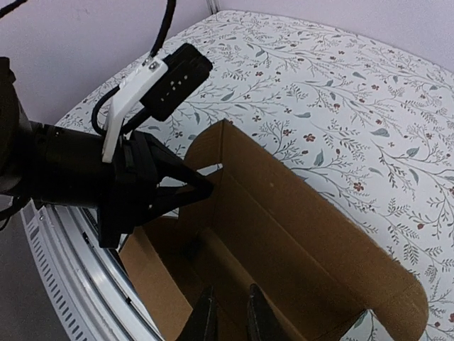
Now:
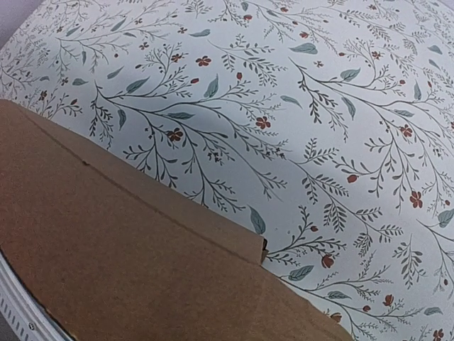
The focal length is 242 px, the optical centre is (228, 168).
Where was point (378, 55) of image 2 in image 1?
[430, 135]
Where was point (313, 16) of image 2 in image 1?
[382, 107]
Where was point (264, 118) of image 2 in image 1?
[359, 183]
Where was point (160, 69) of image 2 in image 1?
[275, 139]
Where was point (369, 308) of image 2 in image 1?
[439, 324]
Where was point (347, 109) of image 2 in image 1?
[413, 177]
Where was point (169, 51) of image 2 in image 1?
[280, 126]
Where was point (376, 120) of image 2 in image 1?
[433, 184]
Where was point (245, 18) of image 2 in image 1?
[335, 106]
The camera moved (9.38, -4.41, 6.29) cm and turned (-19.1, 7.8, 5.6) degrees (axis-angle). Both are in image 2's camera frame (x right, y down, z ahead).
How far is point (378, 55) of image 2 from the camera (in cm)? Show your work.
Match in image 1: (430, 135)
Lens distortion: too large to triangulate
Depth ≈ 24.4 cm
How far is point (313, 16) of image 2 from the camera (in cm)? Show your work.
Match in image 1: (382, 107)
Lens distortion: too large to triangulate
Depth ≈ 26.9 cm
